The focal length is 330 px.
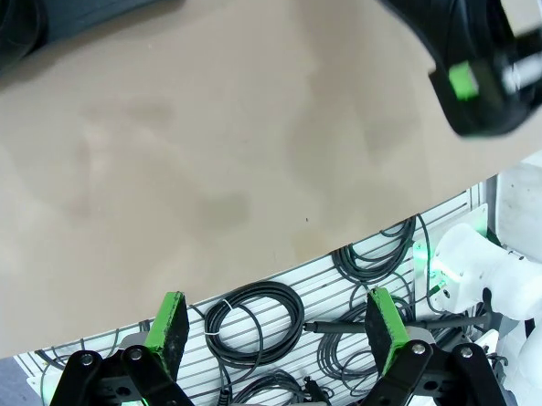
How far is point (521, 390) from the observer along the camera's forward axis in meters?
1.416

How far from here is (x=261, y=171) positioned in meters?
0.345

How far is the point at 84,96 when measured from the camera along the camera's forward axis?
27.4 cm

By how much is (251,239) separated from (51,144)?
0.237 m

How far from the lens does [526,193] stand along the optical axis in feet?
4.628

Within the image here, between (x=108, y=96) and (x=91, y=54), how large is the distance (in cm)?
4.7

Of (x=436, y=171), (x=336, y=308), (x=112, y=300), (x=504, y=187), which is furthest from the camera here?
(x=504, y=187)

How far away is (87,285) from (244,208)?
0.198 meters

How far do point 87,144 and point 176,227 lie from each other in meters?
0.127

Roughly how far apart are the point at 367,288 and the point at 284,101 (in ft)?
1.389

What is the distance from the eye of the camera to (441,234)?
63.0cm

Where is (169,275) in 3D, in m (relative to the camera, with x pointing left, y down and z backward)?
(0.112, 0.079, -0.346)

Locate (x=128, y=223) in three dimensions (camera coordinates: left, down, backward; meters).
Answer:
(0.147, 0.021, -0.319)

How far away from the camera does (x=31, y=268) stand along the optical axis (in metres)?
0.297

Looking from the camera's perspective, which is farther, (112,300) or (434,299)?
(434,299)

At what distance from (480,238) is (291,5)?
1.900 ft

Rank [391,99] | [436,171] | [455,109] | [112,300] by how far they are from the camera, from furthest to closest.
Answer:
[436,171], [391,99], [112,300], [455,109]

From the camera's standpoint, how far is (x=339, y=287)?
0.595 meters

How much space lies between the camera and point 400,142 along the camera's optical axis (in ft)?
1.262

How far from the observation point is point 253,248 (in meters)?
0.366

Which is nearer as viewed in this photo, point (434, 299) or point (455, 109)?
point (455, 109)

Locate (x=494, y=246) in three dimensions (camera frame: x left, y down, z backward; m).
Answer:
(-0.448, 0.086, -0.554)

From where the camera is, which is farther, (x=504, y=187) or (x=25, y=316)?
(x=504, y=187)
